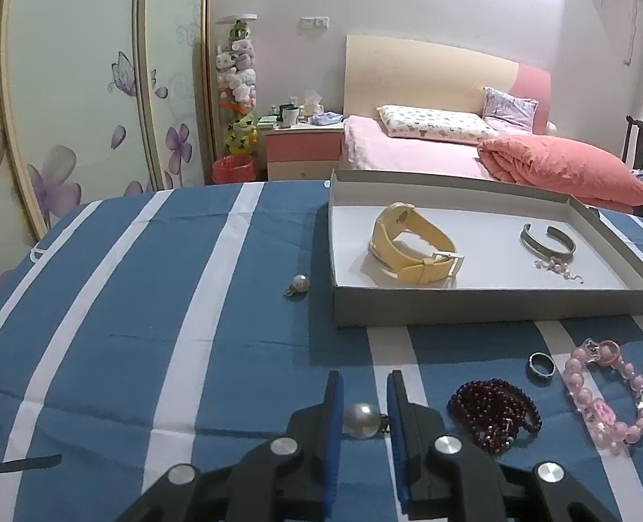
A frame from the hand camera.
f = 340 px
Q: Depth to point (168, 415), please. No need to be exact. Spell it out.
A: seventeen centimetres
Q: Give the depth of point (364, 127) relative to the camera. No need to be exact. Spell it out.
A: one hundred eighty-four centimetres
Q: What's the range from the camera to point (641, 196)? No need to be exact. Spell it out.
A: ninety-five centimetres
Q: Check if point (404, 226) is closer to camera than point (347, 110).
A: yes
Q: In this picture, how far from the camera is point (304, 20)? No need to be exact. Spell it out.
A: one hundred seventy-two centimetres
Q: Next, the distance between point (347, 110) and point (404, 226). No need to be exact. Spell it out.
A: one hundred ninety-five centimetres
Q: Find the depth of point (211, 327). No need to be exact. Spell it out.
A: twenty-two centimetres
